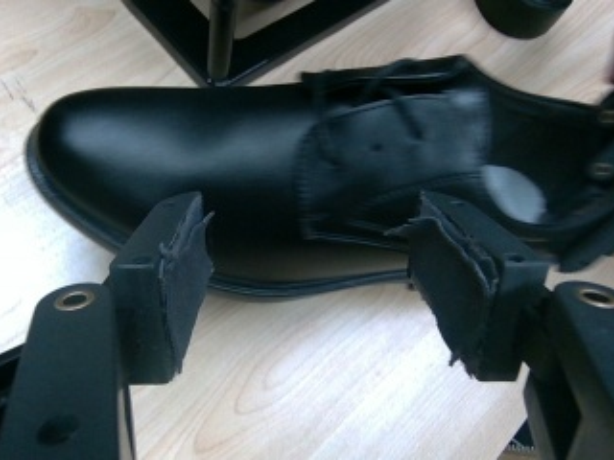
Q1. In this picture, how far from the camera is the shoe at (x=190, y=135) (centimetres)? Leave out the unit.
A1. 16.4

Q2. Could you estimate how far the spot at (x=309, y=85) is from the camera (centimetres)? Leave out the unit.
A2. 17.3

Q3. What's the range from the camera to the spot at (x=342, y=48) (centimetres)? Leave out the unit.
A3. 35.3

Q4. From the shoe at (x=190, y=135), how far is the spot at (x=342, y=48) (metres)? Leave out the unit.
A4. 0.233

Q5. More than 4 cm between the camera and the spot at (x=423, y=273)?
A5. Yes.

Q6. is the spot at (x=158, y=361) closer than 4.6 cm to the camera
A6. No.

